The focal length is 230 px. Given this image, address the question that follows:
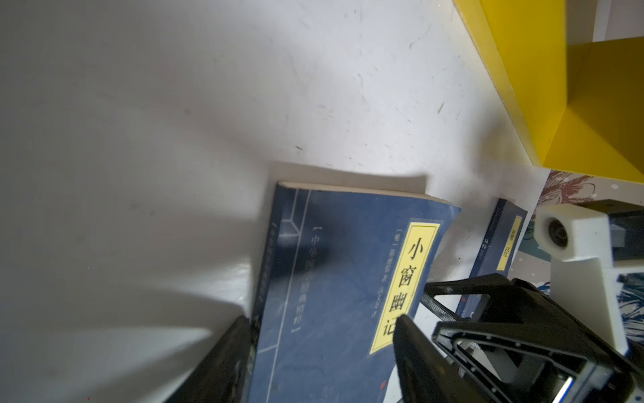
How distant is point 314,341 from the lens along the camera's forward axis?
10.7 centimetres

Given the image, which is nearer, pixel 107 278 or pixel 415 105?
pixel 107 278

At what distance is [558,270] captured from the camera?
0.182 m

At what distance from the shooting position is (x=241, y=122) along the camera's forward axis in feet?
0.235

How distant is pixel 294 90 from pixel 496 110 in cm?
21.9

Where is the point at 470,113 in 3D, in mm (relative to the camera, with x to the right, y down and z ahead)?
(113, -59, 172)

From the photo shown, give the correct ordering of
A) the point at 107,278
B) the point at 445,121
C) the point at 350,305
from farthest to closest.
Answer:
1. the point at 445,121
2. the point at 350,305
3. the point at 107,278

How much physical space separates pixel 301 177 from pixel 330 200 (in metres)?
0.015

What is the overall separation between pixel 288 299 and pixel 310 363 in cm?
4.1

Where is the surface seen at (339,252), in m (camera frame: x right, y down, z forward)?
(0.008, 0.023, 0.101)

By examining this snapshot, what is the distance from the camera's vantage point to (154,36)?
54 mm

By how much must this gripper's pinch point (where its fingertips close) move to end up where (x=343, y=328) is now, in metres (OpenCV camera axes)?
(0.013, 0.013, 0.024)

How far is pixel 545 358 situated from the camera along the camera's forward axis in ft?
0.459

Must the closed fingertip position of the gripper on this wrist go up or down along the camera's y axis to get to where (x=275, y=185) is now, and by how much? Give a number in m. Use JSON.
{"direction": "up", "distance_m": 0.055}

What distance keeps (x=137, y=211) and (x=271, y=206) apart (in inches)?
1.61

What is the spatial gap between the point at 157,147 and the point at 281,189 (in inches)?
1.52

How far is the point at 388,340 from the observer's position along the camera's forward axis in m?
0.153

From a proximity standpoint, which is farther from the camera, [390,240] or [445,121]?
[445,121]

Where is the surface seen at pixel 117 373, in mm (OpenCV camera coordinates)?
(-64, 52, 71)

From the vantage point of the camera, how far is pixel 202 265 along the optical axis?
0.257ft

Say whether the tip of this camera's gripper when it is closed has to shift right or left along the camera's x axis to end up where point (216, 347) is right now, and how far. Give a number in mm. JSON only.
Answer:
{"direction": "left", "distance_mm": 34}

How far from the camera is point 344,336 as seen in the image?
120 millimetres

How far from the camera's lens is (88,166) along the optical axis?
0.054m

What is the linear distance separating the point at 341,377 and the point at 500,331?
110 millimetres

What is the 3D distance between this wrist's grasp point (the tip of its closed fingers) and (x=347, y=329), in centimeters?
3.4

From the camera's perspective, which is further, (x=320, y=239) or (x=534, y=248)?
(x=534, y=248)

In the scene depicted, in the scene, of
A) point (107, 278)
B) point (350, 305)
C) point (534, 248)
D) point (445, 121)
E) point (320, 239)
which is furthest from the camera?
point (534, 248)
